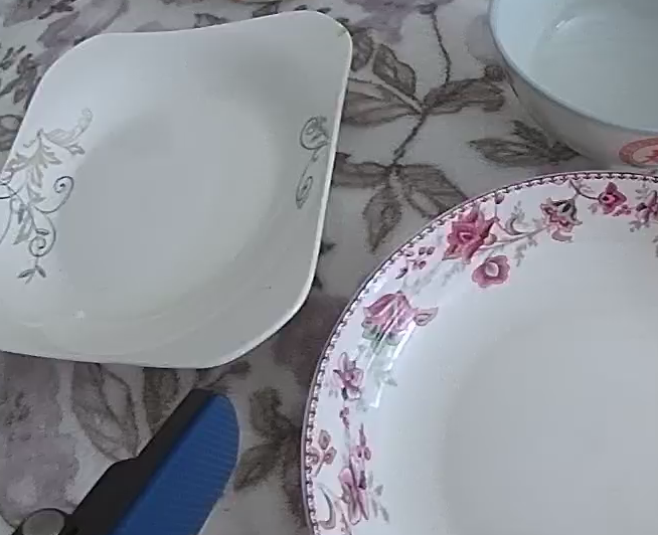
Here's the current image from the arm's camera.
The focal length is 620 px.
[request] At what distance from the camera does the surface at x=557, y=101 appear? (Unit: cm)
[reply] 17.7 cm
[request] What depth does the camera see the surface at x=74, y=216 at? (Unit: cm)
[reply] 26.6 cm
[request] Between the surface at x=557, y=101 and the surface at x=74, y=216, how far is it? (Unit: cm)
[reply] 21.0 cm
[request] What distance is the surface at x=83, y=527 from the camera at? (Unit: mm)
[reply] 76 mm
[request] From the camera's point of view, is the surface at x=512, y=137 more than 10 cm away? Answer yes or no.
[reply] Yes
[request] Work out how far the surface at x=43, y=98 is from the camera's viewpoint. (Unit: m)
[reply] 0.284 m
